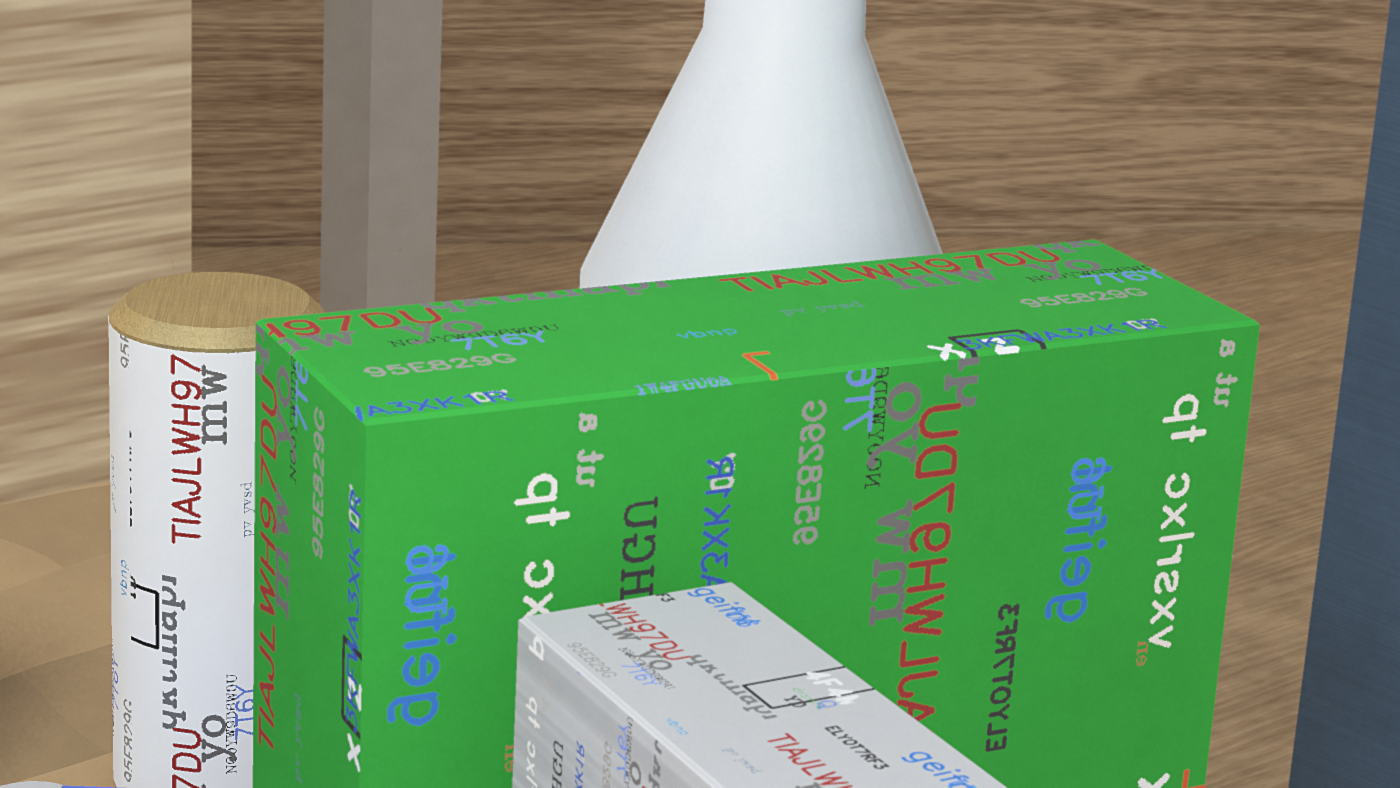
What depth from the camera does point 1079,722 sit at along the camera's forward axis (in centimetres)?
56.5

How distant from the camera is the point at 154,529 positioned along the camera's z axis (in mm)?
757

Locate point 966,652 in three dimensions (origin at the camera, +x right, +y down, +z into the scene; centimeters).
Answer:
(4.7, 4.6, 54.8)

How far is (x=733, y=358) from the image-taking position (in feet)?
1.699

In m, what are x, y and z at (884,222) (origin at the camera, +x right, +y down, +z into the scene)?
(0.036, -0.033, 0.600)

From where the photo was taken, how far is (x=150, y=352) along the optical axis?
0.742 m

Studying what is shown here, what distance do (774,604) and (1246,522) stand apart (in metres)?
2.328

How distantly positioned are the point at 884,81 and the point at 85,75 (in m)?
2.471

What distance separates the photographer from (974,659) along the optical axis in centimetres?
54.9

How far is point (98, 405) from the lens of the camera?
1.163m

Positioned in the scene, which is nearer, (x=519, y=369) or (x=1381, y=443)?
(x=519, y=369)

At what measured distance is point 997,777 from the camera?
0.561 metres

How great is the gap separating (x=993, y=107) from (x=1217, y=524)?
304.7 centimetres

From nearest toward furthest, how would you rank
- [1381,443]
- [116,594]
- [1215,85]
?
1. [116,594]
2. [1381,443]
3. [1215,85]

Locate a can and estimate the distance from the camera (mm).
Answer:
(185, 524), 753 mm

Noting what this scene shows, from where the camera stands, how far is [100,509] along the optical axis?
984mm

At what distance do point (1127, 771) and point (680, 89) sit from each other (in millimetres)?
157

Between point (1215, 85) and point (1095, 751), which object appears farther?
point (1215, 85)
